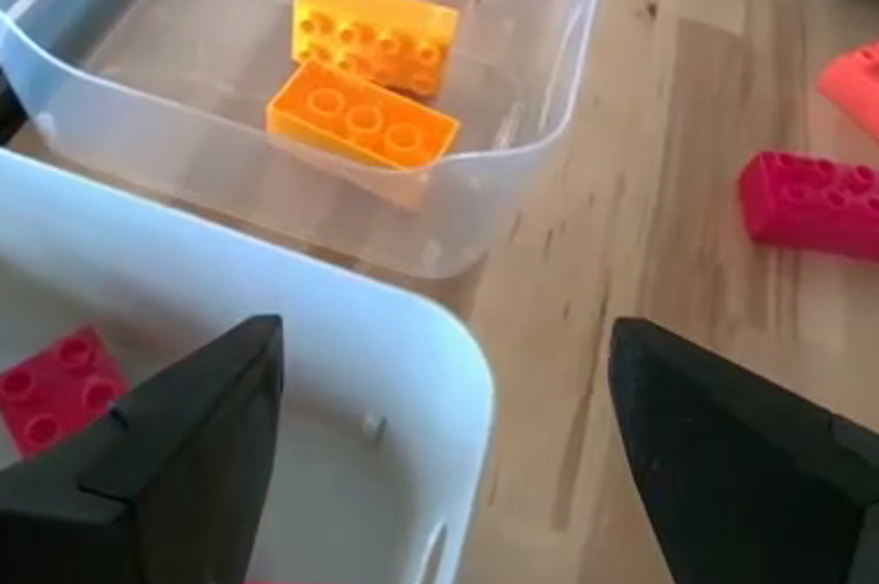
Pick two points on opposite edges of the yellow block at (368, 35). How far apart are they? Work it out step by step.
Actual size ≈ 6.1 cm
Endpoints: (293, 15), (446, 56)
Apparent size = √((446 − 293)² + (56 − 15)²) = 158 px
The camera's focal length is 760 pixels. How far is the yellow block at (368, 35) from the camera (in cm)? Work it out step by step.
Distance = focal length × actual size ÷ apparent size = 760 × 6.1 ÷ 158 = 29.3 cm
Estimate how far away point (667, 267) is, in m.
0.282
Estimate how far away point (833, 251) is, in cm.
29.4
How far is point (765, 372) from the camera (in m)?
0.261
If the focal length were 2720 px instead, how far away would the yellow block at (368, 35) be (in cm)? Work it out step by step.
Distance = focal length × actual size ÷ apparent size = 2720 × 6.1 ÷ 158 = 105.0 cm
